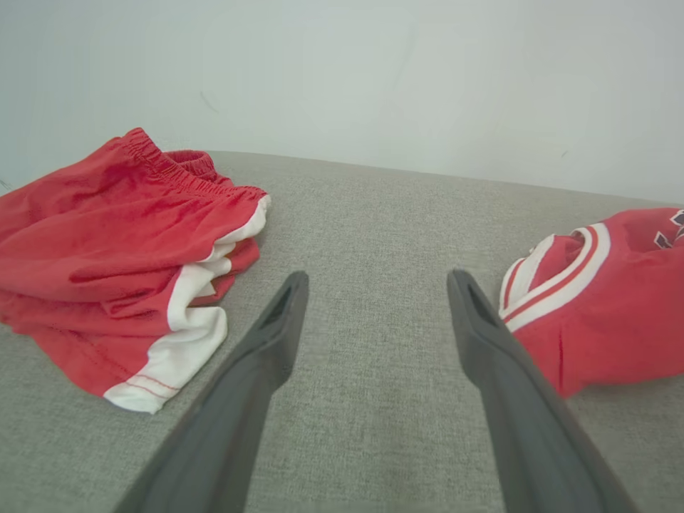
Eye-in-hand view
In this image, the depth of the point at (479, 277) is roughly 0.24 m.
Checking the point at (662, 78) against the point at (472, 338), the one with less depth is the point at (472, 338).
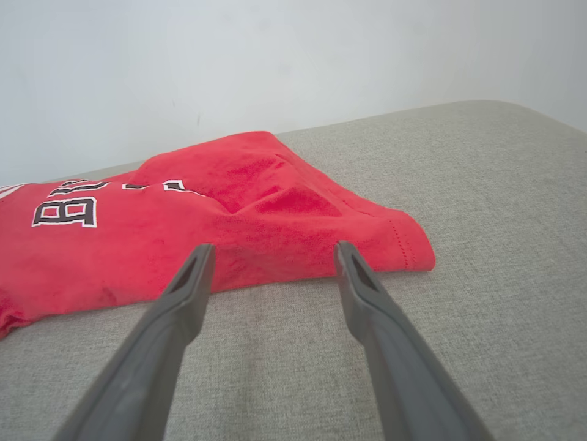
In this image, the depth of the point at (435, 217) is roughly 0.21 m.
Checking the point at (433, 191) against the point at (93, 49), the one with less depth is the point at (433, 191).
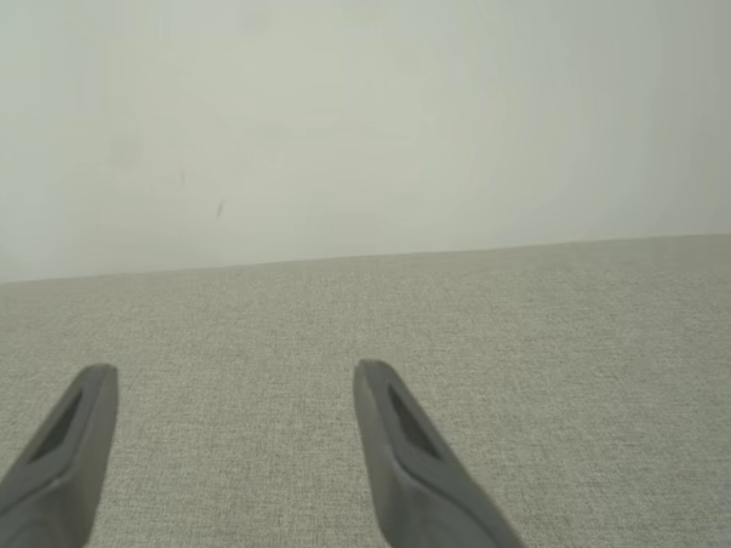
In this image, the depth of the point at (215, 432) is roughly 0.26 m.
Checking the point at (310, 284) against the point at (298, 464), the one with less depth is the point at (298, 464).
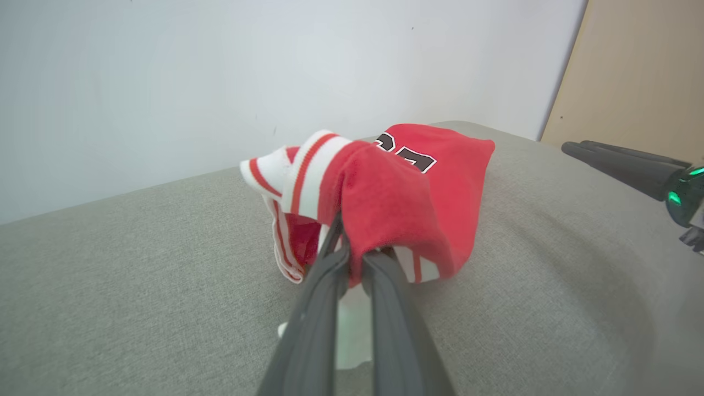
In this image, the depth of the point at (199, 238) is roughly 0.26 m.
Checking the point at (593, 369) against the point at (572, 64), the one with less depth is the point at (593, 369).
